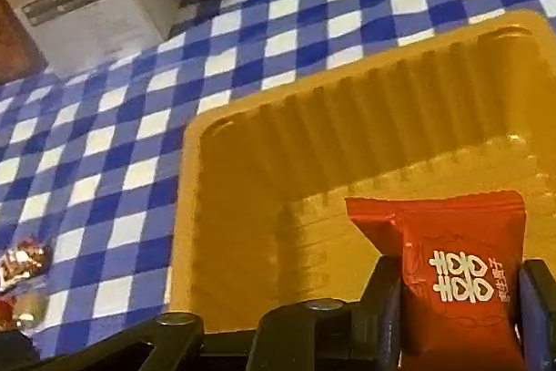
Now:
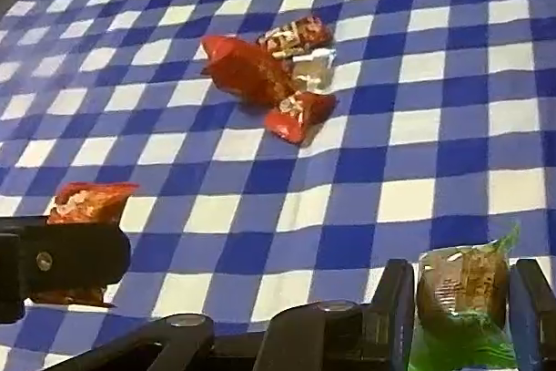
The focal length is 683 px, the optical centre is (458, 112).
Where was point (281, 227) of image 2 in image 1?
out of view
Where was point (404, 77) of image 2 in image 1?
[97, 309]
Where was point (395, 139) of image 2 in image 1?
out of view
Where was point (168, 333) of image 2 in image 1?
on the gripper
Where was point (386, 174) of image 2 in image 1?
out of view
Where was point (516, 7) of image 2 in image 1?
hidden
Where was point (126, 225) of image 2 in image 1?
out of view
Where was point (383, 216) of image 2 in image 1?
out of view
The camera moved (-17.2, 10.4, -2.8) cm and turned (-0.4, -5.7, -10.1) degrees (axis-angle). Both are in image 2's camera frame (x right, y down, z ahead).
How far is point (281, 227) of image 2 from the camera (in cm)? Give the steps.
Match in image 1: out of view, so can't triangulate
Estimated depth ≈ 33.9 cm
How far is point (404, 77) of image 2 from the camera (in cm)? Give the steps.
Match in image 1: (97, 309)
Lens distortion: too large to triangulate
Estimated depth ≈ 42.1 cm
